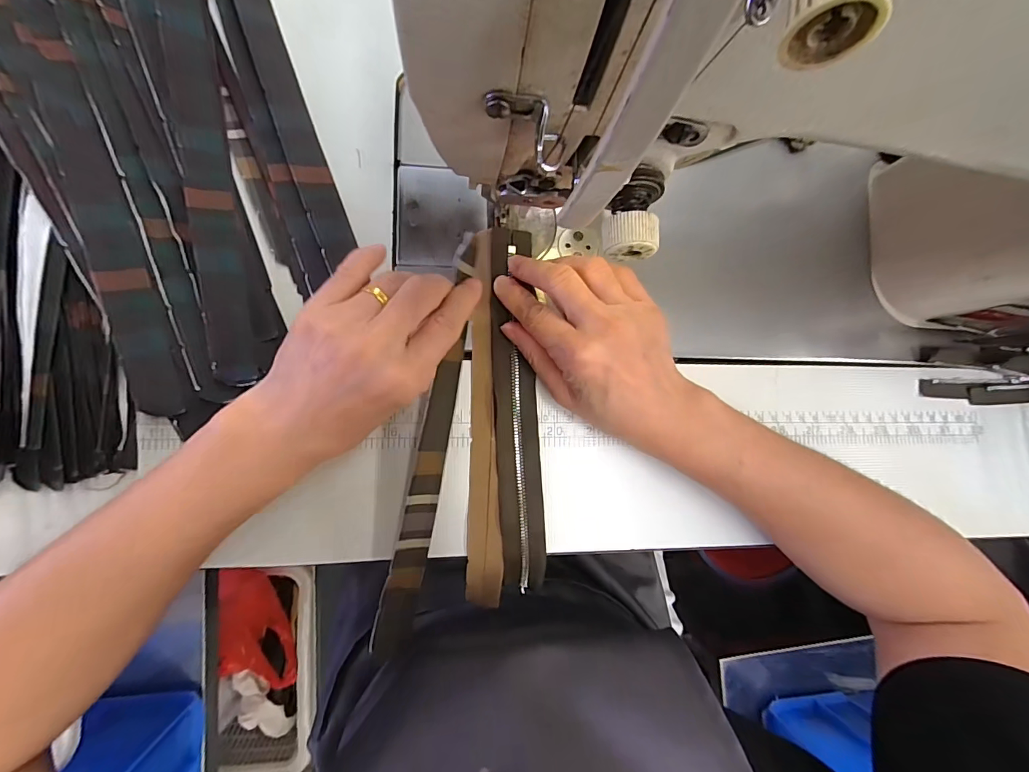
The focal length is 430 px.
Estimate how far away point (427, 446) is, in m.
0.249
